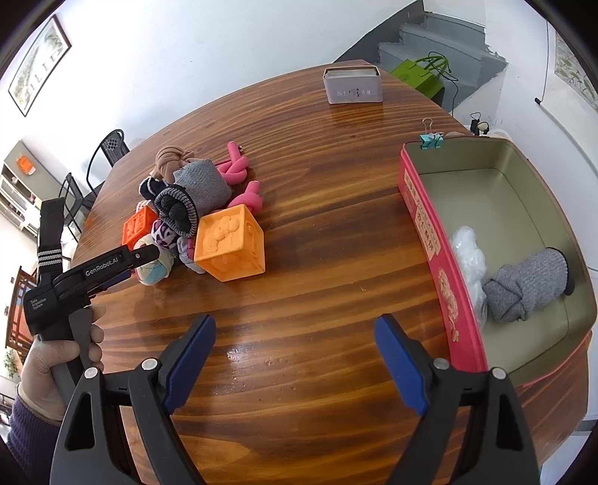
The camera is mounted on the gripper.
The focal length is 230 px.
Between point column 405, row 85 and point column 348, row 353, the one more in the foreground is point column 348, row 353.
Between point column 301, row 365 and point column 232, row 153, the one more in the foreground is point column 301, row 365.
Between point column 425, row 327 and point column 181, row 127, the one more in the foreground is point column 425, row 327.
